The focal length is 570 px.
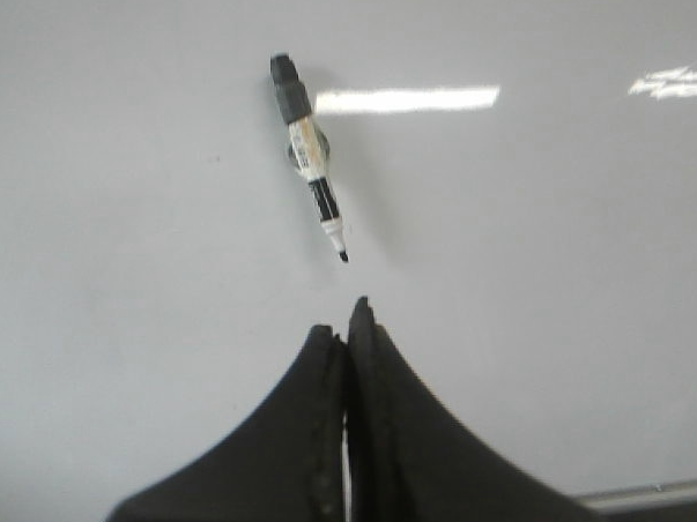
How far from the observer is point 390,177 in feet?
1.308

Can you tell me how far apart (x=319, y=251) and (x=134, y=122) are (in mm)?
150

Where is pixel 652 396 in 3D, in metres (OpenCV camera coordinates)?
(0.238, 0.106, 0.451)

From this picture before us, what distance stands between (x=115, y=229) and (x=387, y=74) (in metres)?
0.214

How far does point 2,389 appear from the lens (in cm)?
39.7

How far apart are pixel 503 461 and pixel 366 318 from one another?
0.161ft

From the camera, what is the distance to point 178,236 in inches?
15.38

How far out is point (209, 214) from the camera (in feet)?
1.280

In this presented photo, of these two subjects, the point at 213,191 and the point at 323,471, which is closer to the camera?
the point at 323,471

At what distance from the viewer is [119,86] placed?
0.369 meters

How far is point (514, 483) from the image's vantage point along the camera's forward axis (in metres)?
0.066

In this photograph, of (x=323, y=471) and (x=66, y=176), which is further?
(x=66, y=176)

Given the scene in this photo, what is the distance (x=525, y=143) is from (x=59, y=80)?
317 mm

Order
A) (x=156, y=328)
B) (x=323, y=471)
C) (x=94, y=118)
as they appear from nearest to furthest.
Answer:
(x=323, y=471) < (x=94, y=118) < (x=156, y=328)

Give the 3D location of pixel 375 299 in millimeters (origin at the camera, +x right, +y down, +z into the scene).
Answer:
(19, 28, 414)

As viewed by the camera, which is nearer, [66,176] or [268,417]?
[268,417]

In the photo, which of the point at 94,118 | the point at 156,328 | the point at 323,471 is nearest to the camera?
the point at 323,471

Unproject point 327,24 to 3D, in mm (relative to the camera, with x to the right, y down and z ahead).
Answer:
(-14, -158, 374)

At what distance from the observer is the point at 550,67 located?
0.395 metres

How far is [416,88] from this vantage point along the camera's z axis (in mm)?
389

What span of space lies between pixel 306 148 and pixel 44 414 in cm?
26.0

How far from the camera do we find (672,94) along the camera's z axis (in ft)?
1.339

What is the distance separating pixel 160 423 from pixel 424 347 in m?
0.198
